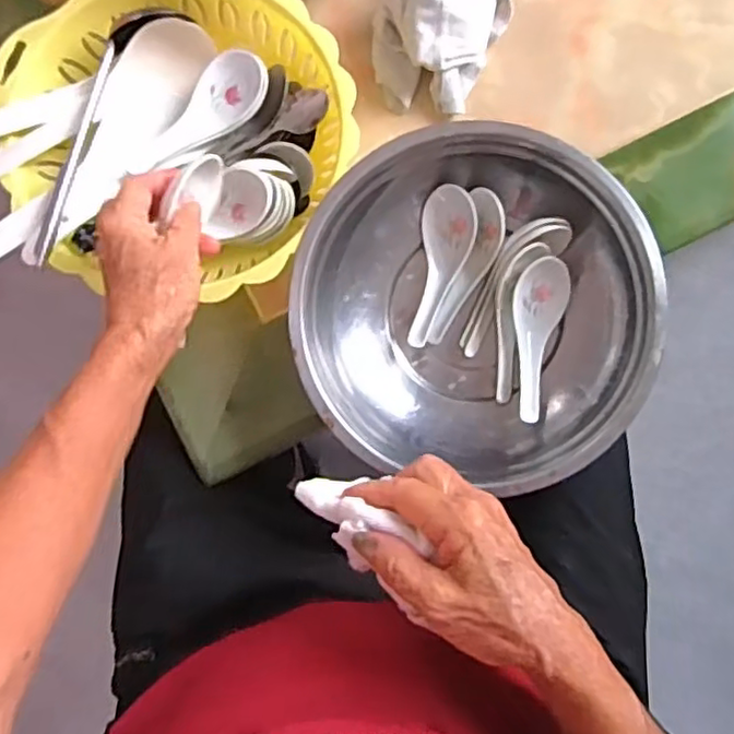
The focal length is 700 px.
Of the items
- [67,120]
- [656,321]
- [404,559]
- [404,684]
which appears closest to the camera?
[404,559]

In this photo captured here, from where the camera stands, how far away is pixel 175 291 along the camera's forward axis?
0.423 metres

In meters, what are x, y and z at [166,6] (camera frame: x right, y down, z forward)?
(-0.150, -0.278, 0.548)

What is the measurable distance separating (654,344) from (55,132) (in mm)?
453

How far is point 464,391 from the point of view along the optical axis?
55.7 centimetres

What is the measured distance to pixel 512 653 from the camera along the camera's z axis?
33.2cm

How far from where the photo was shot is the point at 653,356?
18.78 inches

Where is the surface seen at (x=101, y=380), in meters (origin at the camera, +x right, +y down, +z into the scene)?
(-0.135, 0.005, 0.399)

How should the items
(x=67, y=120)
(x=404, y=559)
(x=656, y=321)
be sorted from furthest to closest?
(x=67, y=120), (x=656, y=321), (x=404, y=559)

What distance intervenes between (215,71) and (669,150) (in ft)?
1.200

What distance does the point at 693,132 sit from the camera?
0.537 m

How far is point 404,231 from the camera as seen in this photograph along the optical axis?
1.800 ft

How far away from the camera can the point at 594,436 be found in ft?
1.582

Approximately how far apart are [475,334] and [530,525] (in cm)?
15.1

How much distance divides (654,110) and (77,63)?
454 mm

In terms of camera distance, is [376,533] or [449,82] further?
[449,82]

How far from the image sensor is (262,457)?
601 millimetres

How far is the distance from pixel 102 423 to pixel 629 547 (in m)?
0.366

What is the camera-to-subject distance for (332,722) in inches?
14.60

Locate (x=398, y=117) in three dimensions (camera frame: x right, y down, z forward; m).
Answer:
(0.027, -0.207, 0.571)

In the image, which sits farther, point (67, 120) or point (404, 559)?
point (67, 120)

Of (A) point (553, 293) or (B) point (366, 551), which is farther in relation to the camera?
(A) point (553, 293)

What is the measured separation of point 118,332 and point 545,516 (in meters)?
0.297
